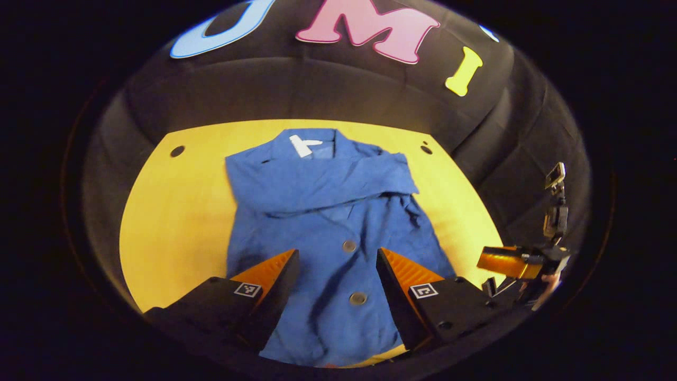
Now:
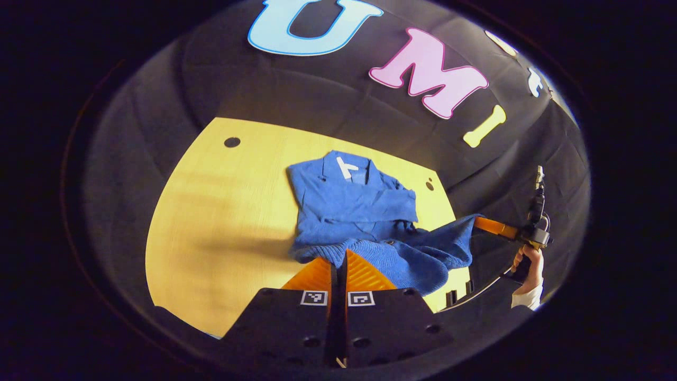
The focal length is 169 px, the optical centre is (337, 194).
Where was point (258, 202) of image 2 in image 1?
[194, 206]
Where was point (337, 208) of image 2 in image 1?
[287, 195]
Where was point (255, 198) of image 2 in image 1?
[192, 201]
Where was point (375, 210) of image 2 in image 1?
[348, 187]
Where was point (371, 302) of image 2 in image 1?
on the gripper
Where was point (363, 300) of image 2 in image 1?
on the gripper
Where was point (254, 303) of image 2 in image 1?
on the gripper
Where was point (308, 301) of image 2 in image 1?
on the gripper
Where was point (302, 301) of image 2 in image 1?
on the gripper
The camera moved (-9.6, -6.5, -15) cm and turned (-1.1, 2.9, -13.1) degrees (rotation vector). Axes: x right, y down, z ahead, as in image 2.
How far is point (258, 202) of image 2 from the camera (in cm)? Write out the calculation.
Match in image 1: (194, 206)
Lens distortion: too large to triangulate
Depth by eye ~ 37.4 cm
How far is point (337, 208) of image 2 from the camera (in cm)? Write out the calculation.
Match in image 1: (287, 195)
Lens distortion: small
Without the rotation = (287, 195) rotated by (1.1, -2.9, 13.1) degrees = (279, 179)
Shift in x = 279 - 337 = -58 px
Pixels from centre = 279 - 337 = -58 px
Depth = (focal length * move right - pixels from centre * move ahead) / shift = (169 * (-9.6) - (-58) * (-15)) / (-58) = (-1622.4 - 870) / (-58) = -2492.4 / (-58) = 43.0 cm
